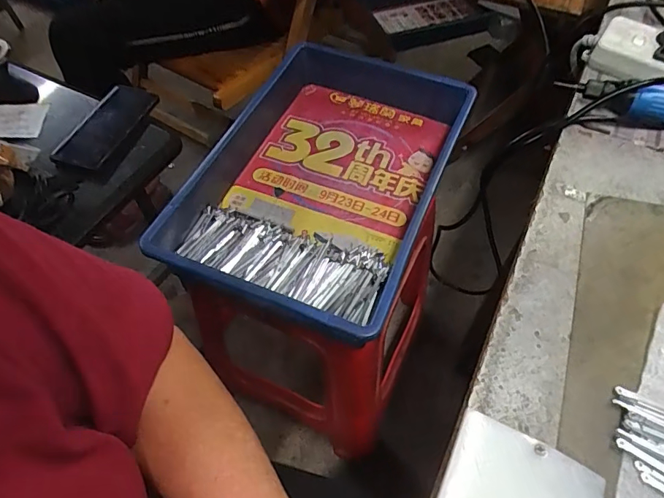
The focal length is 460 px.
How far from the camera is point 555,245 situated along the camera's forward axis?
39.8 centimetres

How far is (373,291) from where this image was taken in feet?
1.677

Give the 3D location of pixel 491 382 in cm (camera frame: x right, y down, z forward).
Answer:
(11.6, 9.7, 33.7)

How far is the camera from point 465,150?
1151 millimetres

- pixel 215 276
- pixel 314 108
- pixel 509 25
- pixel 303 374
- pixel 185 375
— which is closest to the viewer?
pixel 185 375

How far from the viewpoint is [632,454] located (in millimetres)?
305

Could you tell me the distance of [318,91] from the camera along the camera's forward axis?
0.725 m

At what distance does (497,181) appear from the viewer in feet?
3.435

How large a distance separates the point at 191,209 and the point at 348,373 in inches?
11.55

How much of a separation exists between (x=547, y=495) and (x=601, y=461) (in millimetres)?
50

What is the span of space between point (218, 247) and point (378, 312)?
0.699ft

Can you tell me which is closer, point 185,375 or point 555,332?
point 185,375

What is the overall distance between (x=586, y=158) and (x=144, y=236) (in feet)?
1.520

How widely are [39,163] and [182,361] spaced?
1.420 ft

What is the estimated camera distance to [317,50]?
648 millimetres

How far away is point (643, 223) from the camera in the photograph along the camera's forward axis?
0.406 meters

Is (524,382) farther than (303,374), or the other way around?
(303,374)

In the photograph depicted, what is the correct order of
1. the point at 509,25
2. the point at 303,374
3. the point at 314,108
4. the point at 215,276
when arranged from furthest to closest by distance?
the point at 509,25, the point at 303,374, the point at 314,108, the point at 215,276

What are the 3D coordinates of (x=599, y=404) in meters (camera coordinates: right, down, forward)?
(0.188, 0.110, 0.326)

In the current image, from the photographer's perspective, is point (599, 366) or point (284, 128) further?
point (284, 128)

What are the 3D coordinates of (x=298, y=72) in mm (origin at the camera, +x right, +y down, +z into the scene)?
(-49, -259, 683)

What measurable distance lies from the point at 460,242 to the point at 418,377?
381 mm

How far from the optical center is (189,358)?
1.011ft
